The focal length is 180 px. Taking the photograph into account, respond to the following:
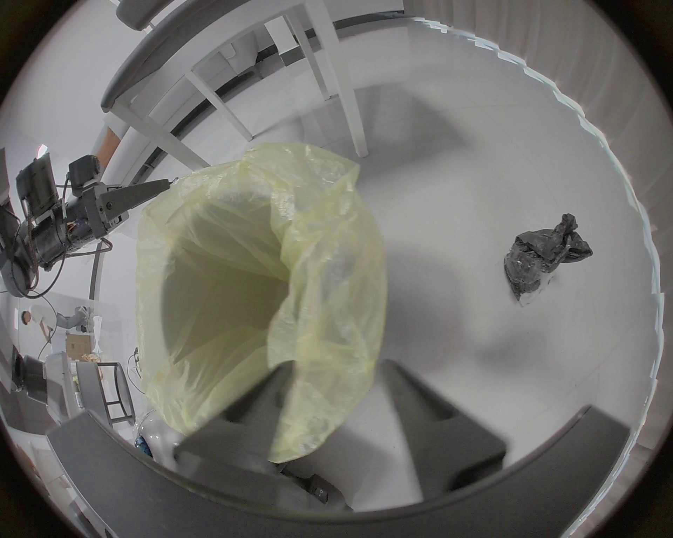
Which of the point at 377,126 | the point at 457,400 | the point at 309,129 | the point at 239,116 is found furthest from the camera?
the point at 239,116

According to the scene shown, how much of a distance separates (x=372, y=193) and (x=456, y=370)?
15.39 inches

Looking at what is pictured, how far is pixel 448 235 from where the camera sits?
1.032ft

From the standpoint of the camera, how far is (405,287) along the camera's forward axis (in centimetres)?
32.1

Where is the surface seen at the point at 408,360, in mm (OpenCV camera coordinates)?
(129, 162, 292)

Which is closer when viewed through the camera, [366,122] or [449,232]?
[449,232]

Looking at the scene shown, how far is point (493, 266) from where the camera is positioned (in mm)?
277

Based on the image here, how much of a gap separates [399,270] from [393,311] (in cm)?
7.7

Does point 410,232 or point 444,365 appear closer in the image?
point 444,365

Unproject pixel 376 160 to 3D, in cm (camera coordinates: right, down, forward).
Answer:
(9.8, -26.5, 39.4)

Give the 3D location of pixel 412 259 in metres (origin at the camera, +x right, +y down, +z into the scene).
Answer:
(0.143, -0.019, 0.327)

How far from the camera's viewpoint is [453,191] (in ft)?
1.07

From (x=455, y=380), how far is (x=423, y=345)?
9.0 centimetres

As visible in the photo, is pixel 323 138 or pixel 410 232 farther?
pixel 323 138

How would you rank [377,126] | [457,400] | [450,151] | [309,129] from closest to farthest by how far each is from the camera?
[457,400], [450,151], [377,126], [309,129]

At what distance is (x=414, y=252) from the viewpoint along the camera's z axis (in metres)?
0.33

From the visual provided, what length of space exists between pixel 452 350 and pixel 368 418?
0.20 meters

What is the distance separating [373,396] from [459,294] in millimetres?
246

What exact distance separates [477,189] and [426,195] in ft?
0.40

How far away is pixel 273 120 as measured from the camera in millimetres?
570

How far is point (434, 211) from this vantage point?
13.07 inches

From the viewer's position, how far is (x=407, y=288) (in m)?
0.32
